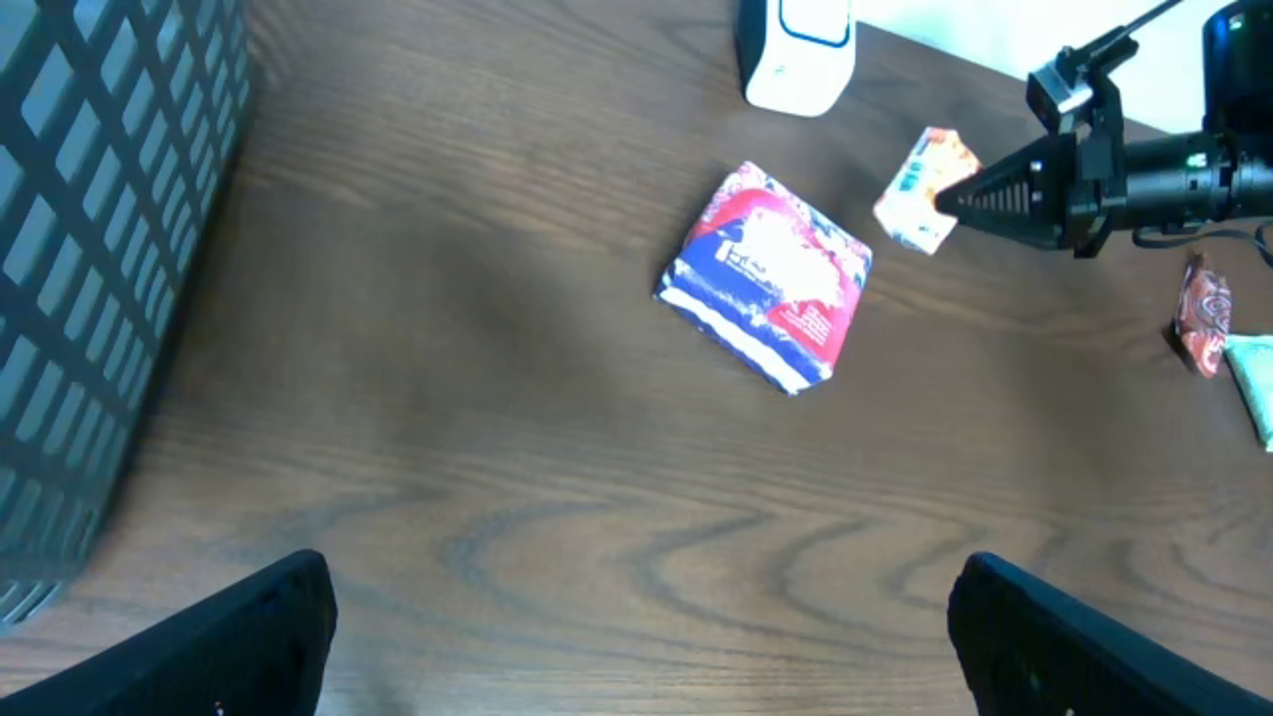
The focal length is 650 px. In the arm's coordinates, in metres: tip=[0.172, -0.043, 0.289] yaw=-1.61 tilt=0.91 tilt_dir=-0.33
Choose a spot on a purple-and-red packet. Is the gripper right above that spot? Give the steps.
Purple-and-red packet: pixel (766, 271)
Spot straight below the gripper: (446, 619)
Offset right in the picture: about 0.190 m
Offset up in the picture: about 0.235 m
Picture right, in the arm's axes = (cos(yaw), sin(yaw)) = (cos(-1.61), sin(-1.61)) = (-0.039, -0.999)
Picture up, in the arm's axes = (-sin(yaw), cos(yaw)) = (0.999, -0.039)
Move = offset right * picture right + offset up * picture up = 0.190 * (-0.039, -0.999) + 0.235 * (0.999, -0.039) = (0.227, -0.199) m
New position = tip + move = (0.172, -0.043) + (0.227, -0.199) = (0.399, -0.242) m
Length of the move = sqrt(0.227^2 + (-0.199)^2) = 0.302 m
Lined up (within 0.02 m)? 0.302 >= 0.02, so no
